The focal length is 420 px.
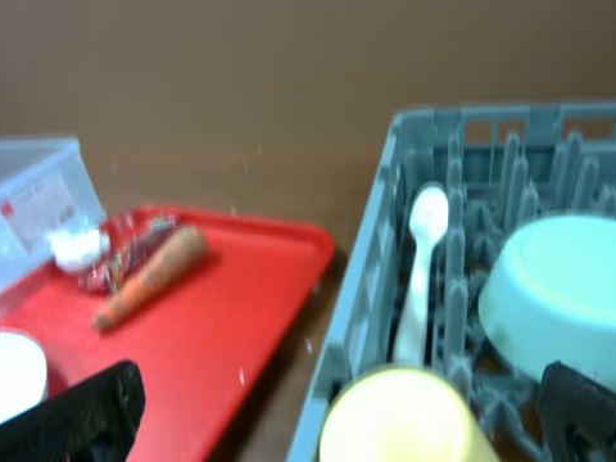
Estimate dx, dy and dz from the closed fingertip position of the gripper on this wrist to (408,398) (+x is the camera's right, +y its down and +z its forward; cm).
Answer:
(3.0, 2.8, 5.9)

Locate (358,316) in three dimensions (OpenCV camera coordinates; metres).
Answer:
(0.028, 0.046, 0.226)

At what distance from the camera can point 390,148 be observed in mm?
361

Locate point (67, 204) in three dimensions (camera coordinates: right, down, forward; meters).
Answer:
(-0.270, -0.030, 0.490)

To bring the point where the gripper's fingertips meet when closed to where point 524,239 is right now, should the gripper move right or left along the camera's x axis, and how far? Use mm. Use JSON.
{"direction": "right", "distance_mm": 122}

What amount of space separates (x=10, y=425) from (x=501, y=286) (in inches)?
8.93

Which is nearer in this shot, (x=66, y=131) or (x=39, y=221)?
(x=39, y=221)

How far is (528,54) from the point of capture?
493 millimetres

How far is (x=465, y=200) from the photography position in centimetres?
42.5

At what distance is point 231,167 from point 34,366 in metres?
0.377

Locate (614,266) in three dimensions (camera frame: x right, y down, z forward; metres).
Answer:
(0.162, 0.019, 0.207)

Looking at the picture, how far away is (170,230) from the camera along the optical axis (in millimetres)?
484

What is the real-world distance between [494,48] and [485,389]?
1.423 ft

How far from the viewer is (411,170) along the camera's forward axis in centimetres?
44.0

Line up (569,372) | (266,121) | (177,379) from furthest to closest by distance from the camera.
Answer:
(266,121) > (177,379) > (569,372)

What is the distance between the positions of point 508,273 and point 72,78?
29.61 inches

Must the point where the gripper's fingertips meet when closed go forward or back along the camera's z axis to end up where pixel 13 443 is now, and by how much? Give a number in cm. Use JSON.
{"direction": "back", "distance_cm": 3.2}

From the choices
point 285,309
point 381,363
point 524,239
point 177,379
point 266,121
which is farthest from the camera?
point 266,121

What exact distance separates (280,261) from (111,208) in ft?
0.976

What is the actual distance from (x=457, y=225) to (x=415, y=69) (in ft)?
0.944

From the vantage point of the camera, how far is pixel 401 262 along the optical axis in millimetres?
367

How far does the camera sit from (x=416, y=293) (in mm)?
304

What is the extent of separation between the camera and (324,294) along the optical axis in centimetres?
37.0

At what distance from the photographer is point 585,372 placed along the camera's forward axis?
19.0 centimetres

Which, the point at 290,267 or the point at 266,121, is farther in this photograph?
the point at 266,121

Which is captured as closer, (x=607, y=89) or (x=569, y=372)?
(x=569, y=372)

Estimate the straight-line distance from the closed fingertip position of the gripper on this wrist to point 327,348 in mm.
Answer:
101
